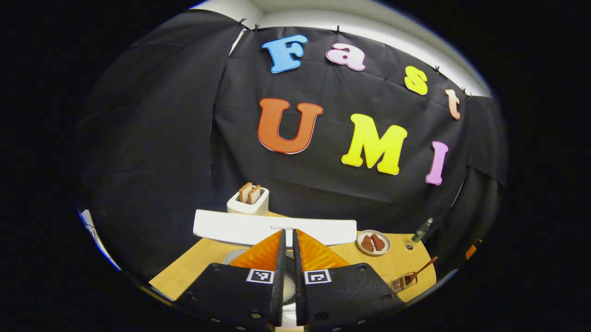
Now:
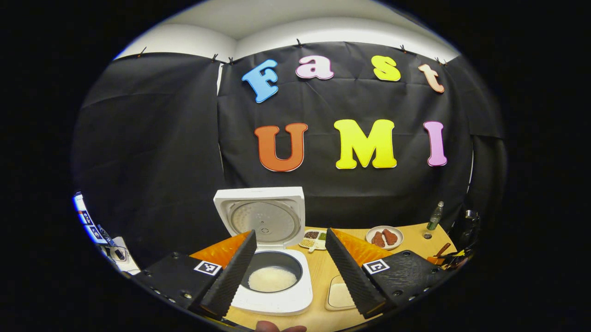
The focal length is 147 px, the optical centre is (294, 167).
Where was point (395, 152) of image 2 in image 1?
[400, 161]
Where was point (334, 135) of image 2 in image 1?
[348, 128]
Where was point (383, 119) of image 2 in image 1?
[399, 126]
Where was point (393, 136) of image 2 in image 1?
[403, 145]
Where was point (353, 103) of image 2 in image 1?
[376, 102]
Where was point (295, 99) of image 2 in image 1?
[317, 80]
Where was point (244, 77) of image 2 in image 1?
[266, 45]
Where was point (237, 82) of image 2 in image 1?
[255, 48]
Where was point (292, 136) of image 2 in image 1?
[303, 117]
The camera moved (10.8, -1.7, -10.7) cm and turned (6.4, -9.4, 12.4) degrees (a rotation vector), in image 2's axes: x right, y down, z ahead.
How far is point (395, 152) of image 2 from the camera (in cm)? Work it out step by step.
In image 1: (400, 161)
Lens distortion: too large to triangulate
Depth ≈ 65.8 cm
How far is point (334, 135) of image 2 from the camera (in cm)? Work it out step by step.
In image 1: (348, 128)
Lens distortion: too large to triangulate
Depth ≈ 73.9 cm
